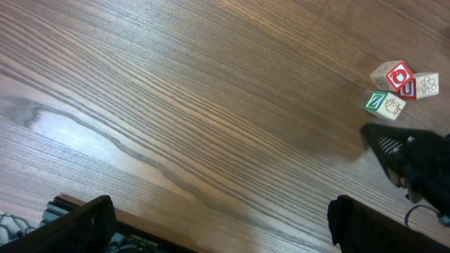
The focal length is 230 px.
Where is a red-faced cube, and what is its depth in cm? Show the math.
Location: (391, 76)
Edge pixels: (382, 64), (401, 87)
Apparent size = √((401 - 382)² + (87 - 64)²) = 30 px
True size ≈ 4.1 cm
Distance = focal length × true size / apparent size = 230 × 4.1 / 30 = 31.4 cm
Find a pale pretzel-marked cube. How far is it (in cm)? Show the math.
Location: (384, 105)
Edge pixels: (379, 116), (391, 94)
Apparent size = √((391 - 379)² + (116 - 94)²) = 25 px
True size ≈ 3.2 cm
Distance = focal length × true size / apparent size = 230 × 3.2 / 25 = 29.4 cm
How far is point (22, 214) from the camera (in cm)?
34.9
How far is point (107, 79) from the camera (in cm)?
31.3
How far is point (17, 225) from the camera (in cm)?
34.9
